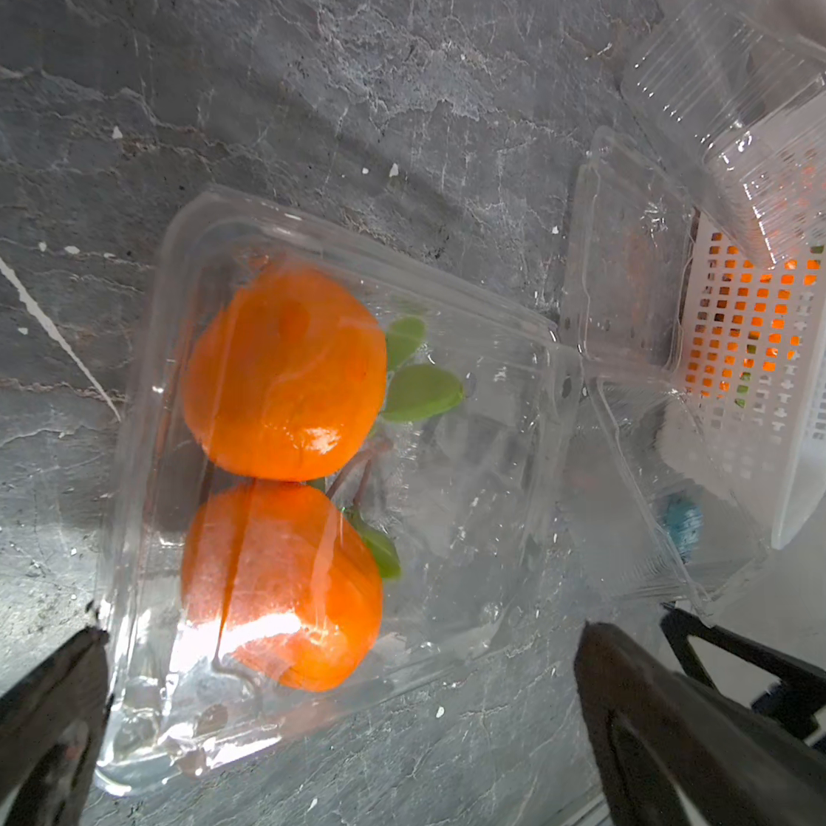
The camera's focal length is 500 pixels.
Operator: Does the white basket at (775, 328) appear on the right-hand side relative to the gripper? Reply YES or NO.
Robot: YES
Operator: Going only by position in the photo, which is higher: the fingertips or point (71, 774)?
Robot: In the photo, the fingertips appear higher than point (71, 774).
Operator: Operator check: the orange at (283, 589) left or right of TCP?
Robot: Left, no doubt.
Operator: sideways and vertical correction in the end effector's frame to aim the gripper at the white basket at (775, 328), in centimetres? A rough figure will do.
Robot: Move 33 cm right and 5 cm down.
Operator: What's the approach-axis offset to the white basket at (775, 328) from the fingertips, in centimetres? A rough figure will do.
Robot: About 30 cm along the axis.
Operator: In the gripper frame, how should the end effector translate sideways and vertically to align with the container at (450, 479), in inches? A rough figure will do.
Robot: Shift 2 in right and 3 in down.
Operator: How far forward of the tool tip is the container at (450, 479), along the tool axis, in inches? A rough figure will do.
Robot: I'd say 6 in.
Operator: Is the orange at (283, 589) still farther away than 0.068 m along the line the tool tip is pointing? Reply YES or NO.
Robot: NO
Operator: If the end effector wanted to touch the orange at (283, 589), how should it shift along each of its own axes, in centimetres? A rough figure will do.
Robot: You'd move 2 cm left, 2 cm down and 3 cm forward.
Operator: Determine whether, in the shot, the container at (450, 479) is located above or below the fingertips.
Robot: In the shot, the container at (450, 479) is above the fingertips.
